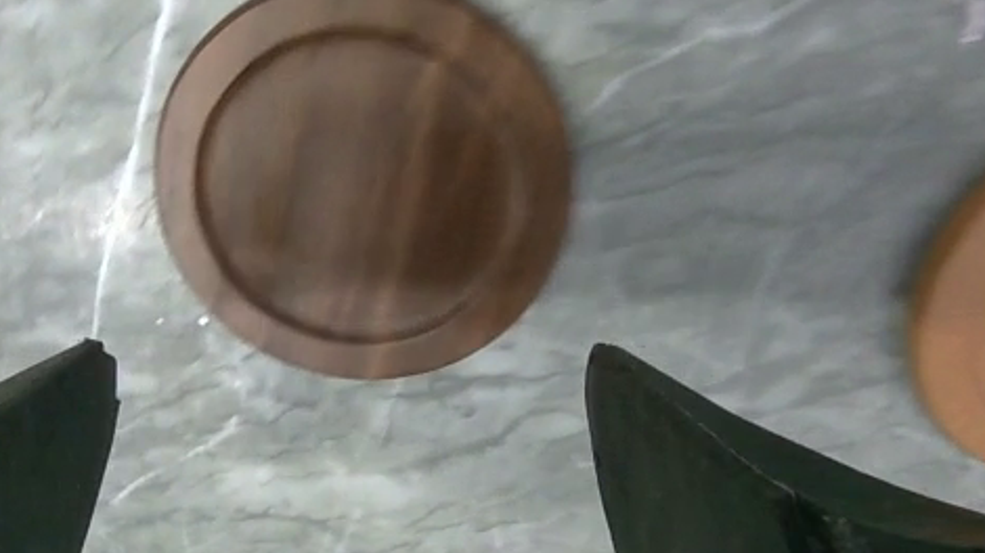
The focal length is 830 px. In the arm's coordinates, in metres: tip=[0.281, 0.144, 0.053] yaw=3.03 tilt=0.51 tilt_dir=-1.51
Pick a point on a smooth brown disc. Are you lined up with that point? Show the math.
Smooth brown disc: at (365, 164)
Where the gripper would land: (373, 277)
Gap right in the image ≈ -0.001 m
Gap up in the image ≈ 0.026 m
Image right, in the arm's axes = (cos(yaw), sin(yaw)) = (cos(3.03), sin(3.03)) = (-0.994, 0.111)
Image up, in the arm's axes = (-sin(yaw), cos(yaw)) = (-0.111, -0.994)
Move = gap right × image right + gap up × image up = -0.001 × (-0.994, 0.111) + 0.026 × (-0.111, -0.994) = (-0.002, -0.026) m
Target = tip + move = (0.281, 0.144) + (-0.002, -0.026) = (0.279, 0.118) m
Distance to move = √((-0.002)² + (-0.026)²) = 0.026 m
Lined up (within 0.02 m)? 0.026 ≥ 0.02, so no
